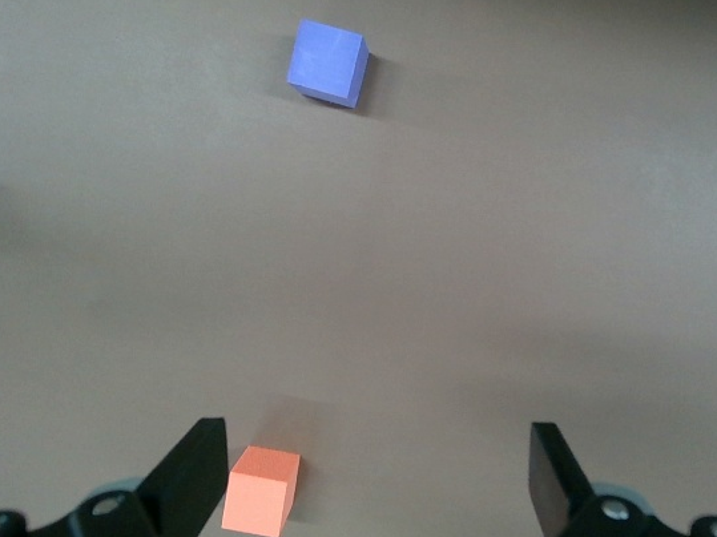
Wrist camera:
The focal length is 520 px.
If the picture loses rows of pixels from its top, does the orange block at pixel (261, 481) outlast the small light sky-blue foam cube at pixel (329, 55)? yes
Were the orange block at pixel (261, 481) dragged directly toward the gripper, would it drift left or right in this view? right
